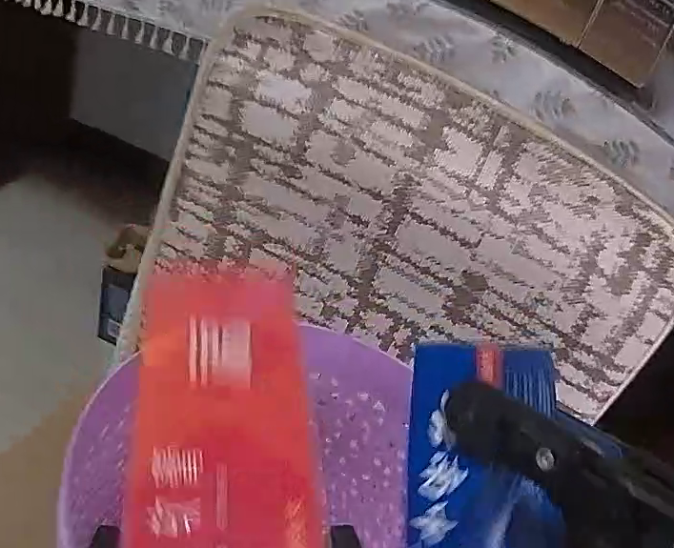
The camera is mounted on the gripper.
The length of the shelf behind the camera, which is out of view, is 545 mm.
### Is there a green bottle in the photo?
No, there isn't one.

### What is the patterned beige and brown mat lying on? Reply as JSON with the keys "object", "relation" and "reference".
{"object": "patterned beige and brown mat", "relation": "on", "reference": "white cloth with a leaf print"}

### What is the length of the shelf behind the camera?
The shelf behind the camera is 545 mm long.

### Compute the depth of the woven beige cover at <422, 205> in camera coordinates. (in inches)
16.5

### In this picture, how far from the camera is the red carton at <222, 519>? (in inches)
4.1

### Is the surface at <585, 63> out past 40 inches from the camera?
No

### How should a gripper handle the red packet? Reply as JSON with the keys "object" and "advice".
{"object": "red packet", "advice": "Grip it gently by its sides, keep it steady, and avoid squeezing hard enough to crush it."}

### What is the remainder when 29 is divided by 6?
The remainder is 5.

